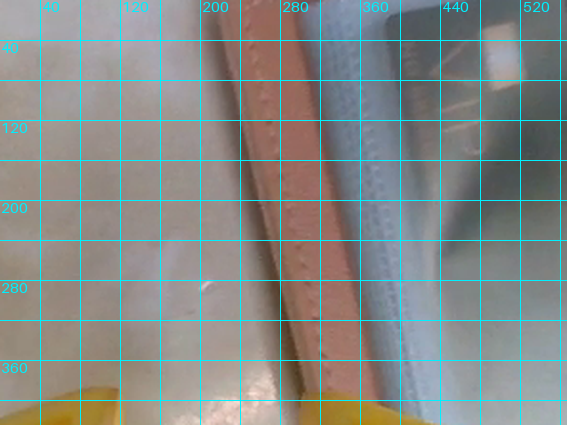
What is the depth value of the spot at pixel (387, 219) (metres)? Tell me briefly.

0.125 m from the camera.

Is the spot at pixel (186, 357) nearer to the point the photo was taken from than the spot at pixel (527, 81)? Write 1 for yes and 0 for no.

1

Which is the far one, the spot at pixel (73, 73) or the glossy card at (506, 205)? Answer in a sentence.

The glossy card at (506, 205) is more distant.

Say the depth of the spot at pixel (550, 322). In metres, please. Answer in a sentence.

I'd say 0.144 m.

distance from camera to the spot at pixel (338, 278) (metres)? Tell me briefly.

0.124 m from the camera.

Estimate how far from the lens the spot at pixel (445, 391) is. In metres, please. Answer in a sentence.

It's about 0.131 m away.

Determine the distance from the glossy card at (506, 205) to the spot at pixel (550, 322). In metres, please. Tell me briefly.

0.024 m or so.

